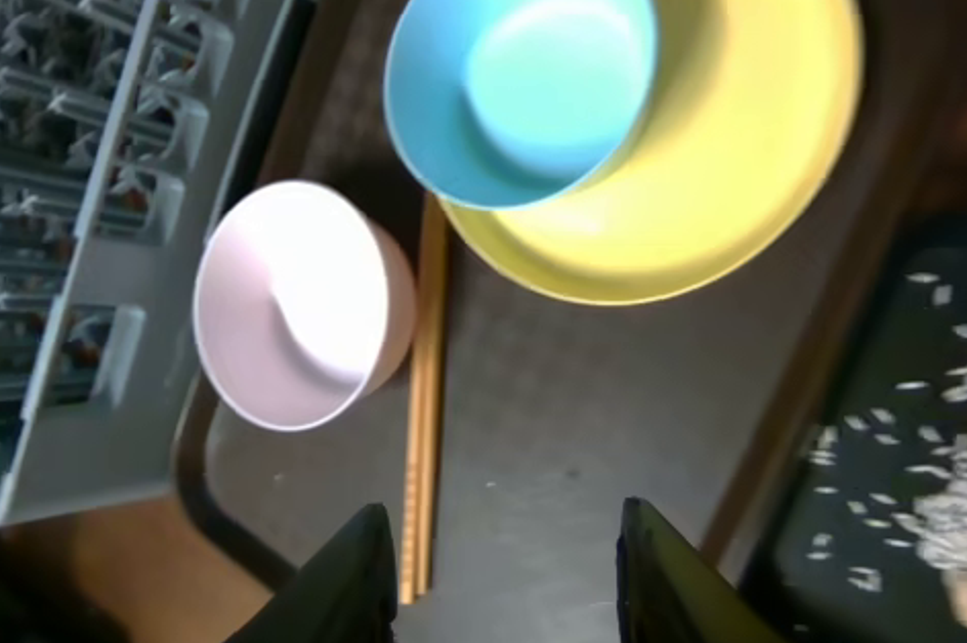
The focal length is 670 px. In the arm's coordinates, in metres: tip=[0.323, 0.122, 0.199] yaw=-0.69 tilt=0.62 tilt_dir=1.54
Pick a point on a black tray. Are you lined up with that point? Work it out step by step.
Black tray: at (609, 400)
Spot straight below the gripper: (691, 419)
Gap right in the image ≈ -0.036 m
Gap up in the image ≈ 0.007 m
Image right, in the arm's axes = (cos(yaw), sin(yaw)) = (cos(-0.69), sin(-0.69)) = (0.771, -0.637)
Image up, in the arm's axes = (-sin(yaw), cos(yaw)) = (0.637, 0.771)
Move = gap right × image right + gap up × image up = -0.036 × (0.771, -0.637) + 0.007 × (0.637, 0.771) = (-0.023, 0.028) m
Goal = tip + move = (0.323, 0.122) + (-0.023, 0.028) = (0.300, 0.150) m
Distance to move = √((-0.023)² + 0.028²) = 0.036 m
Lined up (within 0.02 m)? 0.036 ≥ 0.02, so no
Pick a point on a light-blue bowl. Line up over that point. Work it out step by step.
Light-blue bowl: at (523, 50)
Spot straight below the gripper: (691, 419)
Gap right in the image ≈ -0.075 m
Gap up in the image ≈ 0.173 m
Image right, in the arm's axes = (cos(yaw), sin(yaw)) = (cos(-0.69), sin(-0.69)) = (0.771, -0.637)
Image up, in the arm's axes = (-sin(yaw), cos(yaw)) = (0.637, 0.771)
Move = gap right × image right + gap up × image up = -0.075 × (0.771, -0.637) + 0.173 × (0.637, 0.771) = (0.052, 0.181) m
Goal = tip + move = (0.323, 0.122) + (0.052, 0.181) = (0.375, 0.303) m
Distance to move = √(0.052² + 0.181²) = 0.188 m
Lined up to begin with (within 0.02 m)? 0.188 ≥ 0.02, so no
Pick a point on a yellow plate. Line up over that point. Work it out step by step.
Yellow plate: at (623, 244)
Spot straight below the gripper: (691, 419)
Gap right in the image ≈ -0.028 m
Gap up in the image ≈ 0.077 m
Image right, in the arm's axes = (cos(yaw), sin(yaw)) = (cos(-0.69), sin(-0.69)) = (0.771, -0.637)
Image up, in the arm's axes = (-sin(yaw), cos(yaw)) = (0.637, 0.771)
Move = gap right × image right + gap up × image up = -0.028 × (0.771, -0.637) + 0.077 × (0.637, 0.771) = (0.027, 0.077) m
Goal = tip + move = (0.323, 0.122) + (0.027, 0.077) = (0.350, 0.199) m
Distance to move = √(0.027² + 0.077²) = 0.082 m
Lined up to begin with (within 0.02 m)? 0.082 ≥ 0.02, so no
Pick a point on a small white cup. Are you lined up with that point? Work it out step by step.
Small white cup: at (304, 293)
Spot straight below the gripper: (691, 419)
Gap right in the image ≈ -0.203 m
Gap up in the image ≈ 0.059 m
Image right, in the arm's axes = (cos(yaw), sin(yaw)) = (cos(-0.69), sin(-0.69)) = (0.771, -0.637)
Image up, in the arm's axes = (-sin(yaw), cos(yaw)) = (0.637, 0.771)
Move = gap right × image right + gap up × image up = -0.203 × (0.771, -0.637) + 0.059 × (0.637, 0.771) = (-0.119, 0.175) m
Goal = tip + move = (0.323, 0.122) + (-0.119, 0.175) = (0.204, 0.297) m
Distance to move = √((-0.119)² + 0.175²) = 0.212 m
Lined up (within 0.02 m)? 0.212 ≥ 0.02, so no
